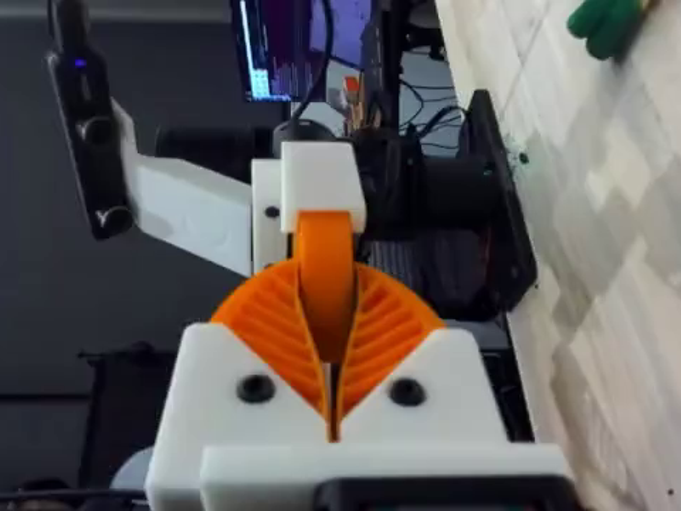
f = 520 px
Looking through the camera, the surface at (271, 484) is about 100 mm away.
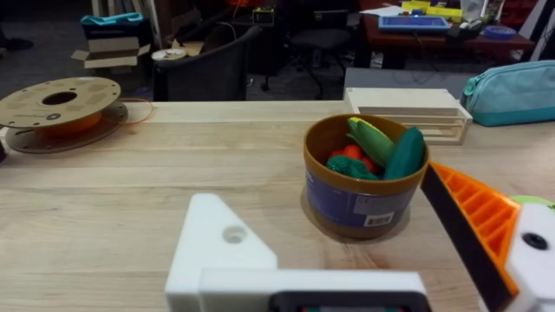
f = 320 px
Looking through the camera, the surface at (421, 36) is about 1359 mm away.
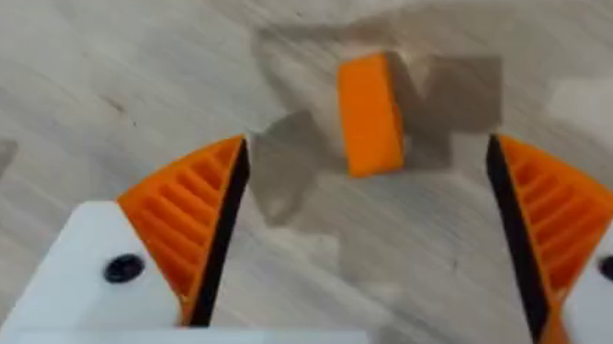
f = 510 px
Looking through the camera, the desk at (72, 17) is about 284 mm away.
